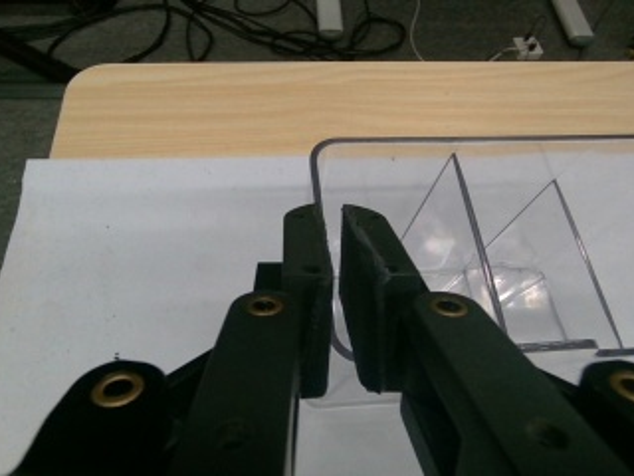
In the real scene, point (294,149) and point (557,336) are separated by 173 mm, point to point.
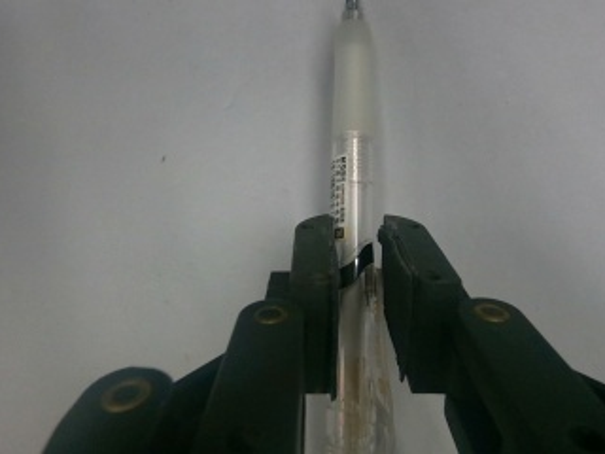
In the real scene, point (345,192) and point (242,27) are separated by 96 mm, point to point.
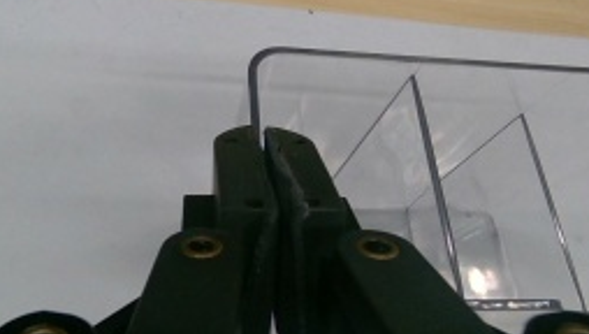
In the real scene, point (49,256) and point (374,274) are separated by 153 mm, point to point.
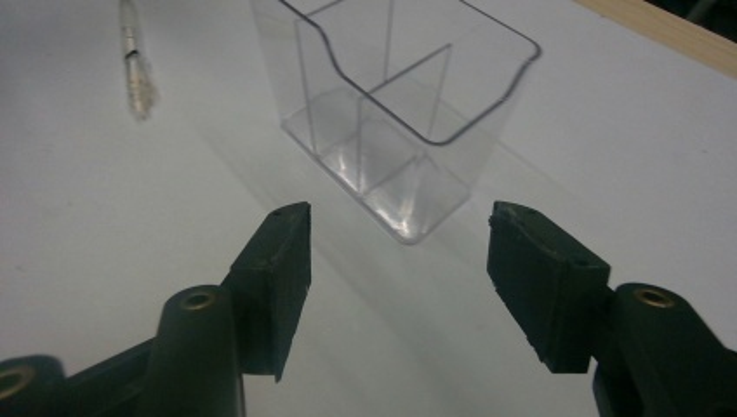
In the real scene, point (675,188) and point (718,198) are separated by 25 mm, point to point.
